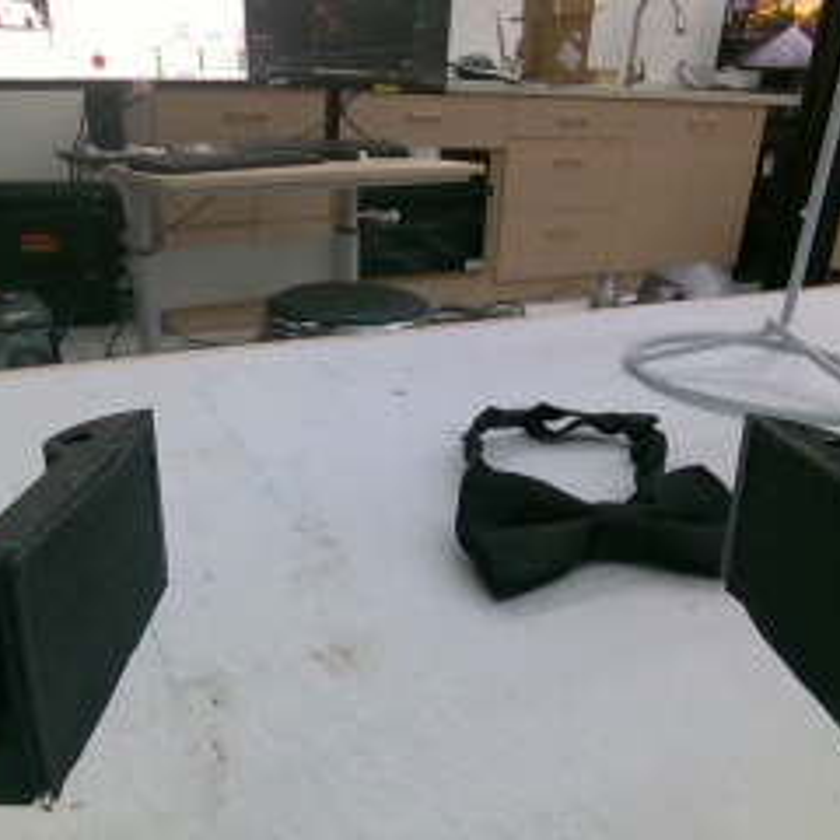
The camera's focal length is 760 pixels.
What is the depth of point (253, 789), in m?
0.161
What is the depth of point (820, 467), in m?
0.085
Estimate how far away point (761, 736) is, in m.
0.178
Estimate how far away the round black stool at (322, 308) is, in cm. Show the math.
Physical size ≈ 30.9 cm
Opposite edges: (266, 313), (426, 301)
Apparent size = sqrt((426 - 266)^2 + (313 - 301)^2) = 160 px
Depth = focal length * physical size / apparent size = 760 * 30.9 / 160 = 146.8 cm
